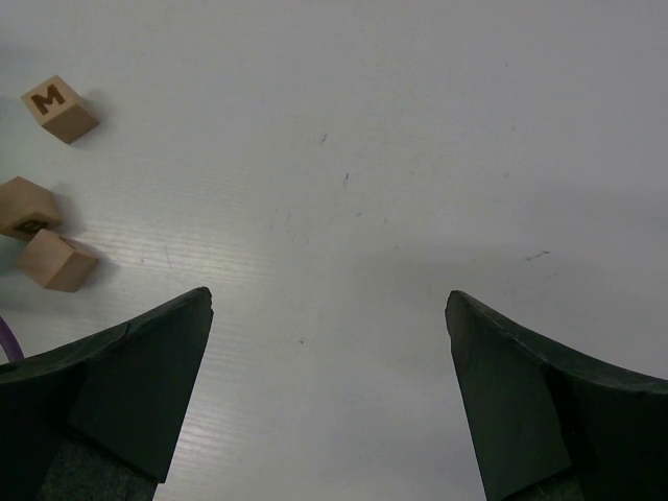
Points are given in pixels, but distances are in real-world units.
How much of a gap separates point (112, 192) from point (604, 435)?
0.327 metres

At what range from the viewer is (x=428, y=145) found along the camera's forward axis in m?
0.309

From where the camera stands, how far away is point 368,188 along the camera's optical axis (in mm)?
302

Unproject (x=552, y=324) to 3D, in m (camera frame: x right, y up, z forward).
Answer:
(0.146, -0.052, 0.283)

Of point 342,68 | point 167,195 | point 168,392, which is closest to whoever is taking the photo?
point 168,392

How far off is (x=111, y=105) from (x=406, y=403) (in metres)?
0.311

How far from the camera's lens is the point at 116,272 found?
0.290 m

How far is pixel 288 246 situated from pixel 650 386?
0.246 metres

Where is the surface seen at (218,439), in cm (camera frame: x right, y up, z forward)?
(-8.1, -12.6, 26.8)

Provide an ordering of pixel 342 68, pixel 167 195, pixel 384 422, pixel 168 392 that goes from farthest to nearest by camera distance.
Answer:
1. pixel 342 68
2. pixel 167 195
3. pixel 384 422
4. pixel 168 392

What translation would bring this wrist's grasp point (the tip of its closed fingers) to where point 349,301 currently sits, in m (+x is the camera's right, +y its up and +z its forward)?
(0.010, -0.018, 0.137)

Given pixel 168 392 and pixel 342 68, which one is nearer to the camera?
pixel 168 392

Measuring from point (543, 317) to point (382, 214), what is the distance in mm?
133

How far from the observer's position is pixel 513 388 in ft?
0.296

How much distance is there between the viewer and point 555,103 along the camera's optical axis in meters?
0.316

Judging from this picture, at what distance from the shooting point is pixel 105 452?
85 millimetres

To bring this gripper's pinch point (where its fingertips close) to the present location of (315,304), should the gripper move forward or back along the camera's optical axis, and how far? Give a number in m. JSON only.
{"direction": "forward", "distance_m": 0.136}

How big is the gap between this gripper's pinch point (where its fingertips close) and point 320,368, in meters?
0.142

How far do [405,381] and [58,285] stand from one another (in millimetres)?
239

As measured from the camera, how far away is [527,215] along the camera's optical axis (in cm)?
29.8

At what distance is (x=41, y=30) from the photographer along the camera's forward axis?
329mm

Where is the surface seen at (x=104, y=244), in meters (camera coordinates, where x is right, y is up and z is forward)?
(-0.171, 0.003, 0.294)

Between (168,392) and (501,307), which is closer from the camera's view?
(168,392)

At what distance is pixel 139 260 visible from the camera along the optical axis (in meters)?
0.292

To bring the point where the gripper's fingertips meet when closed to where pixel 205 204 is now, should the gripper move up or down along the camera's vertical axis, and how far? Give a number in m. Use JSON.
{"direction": "up", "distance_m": 0.051}

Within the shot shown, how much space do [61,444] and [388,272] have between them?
23.3cm

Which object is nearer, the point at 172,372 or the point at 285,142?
the point at 172,372
